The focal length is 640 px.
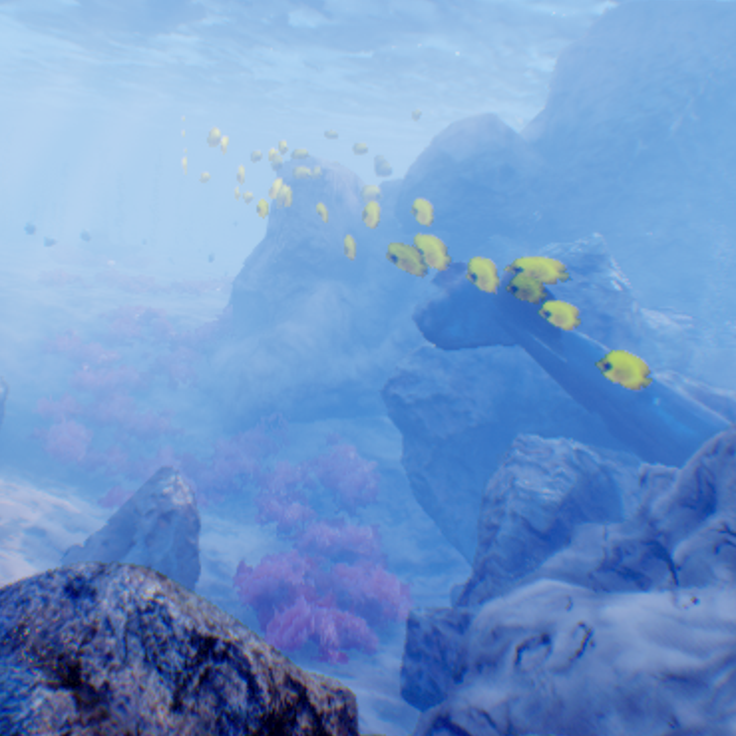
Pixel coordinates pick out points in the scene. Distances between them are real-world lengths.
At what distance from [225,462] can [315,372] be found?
3.67 metres

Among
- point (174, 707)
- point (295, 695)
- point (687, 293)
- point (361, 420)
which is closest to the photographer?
point (174, 707)

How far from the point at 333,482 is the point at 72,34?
2838 centimetres

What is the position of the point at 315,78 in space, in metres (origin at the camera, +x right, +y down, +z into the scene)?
(-3.13, -17.28, 35.62)

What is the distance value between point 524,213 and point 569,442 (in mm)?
10896

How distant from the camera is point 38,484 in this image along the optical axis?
13356 mm

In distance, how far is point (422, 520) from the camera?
51.7 feet

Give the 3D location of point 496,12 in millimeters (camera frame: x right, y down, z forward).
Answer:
(4582, -12793, 21951)

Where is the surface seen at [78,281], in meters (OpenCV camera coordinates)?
(-14.62, -4.36, 30.13)

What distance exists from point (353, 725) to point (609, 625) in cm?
377

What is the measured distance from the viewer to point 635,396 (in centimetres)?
1199

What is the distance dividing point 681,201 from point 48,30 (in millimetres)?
30305

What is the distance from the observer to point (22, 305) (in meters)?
23.9

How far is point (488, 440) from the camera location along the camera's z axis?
14.8m

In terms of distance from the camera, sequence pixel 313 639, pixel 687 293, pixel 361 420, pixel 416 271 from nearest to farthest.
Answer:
pixel 416 271 < pixel 313 639 < pixel 361 420 < pixel 687 293

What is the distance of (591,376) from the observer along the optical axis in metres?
12.2

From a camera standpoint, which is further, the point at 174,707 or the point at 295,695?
the point at 295,695

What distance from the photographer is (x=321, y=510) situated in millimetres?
15996

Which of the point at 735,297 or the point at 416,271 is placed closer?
the point at 416,271

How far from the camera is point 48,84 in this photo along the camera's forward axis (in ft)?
153

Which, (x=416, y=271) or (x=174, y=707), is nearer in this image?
(x=174, y=707)

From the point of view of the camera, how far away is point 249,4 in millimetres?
22851

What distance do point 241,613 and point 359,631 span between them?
1912 mm
